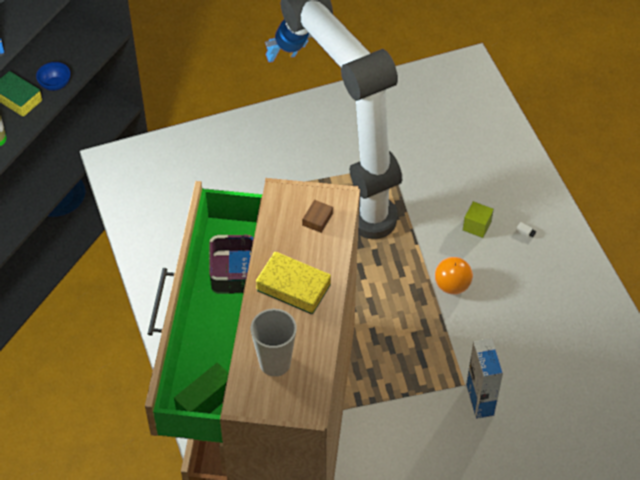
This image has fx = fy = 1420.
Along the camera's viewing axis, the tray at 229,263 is 9 ft out.
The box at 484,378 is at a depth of 9 ft.
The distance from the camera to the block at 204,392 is 8 ft.
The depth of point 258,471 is 8 ft.
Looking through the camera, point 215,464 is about 9 ft away.
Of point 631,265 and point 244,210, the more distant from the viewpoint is point 631,265.
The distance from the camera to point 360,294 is 10 ft.
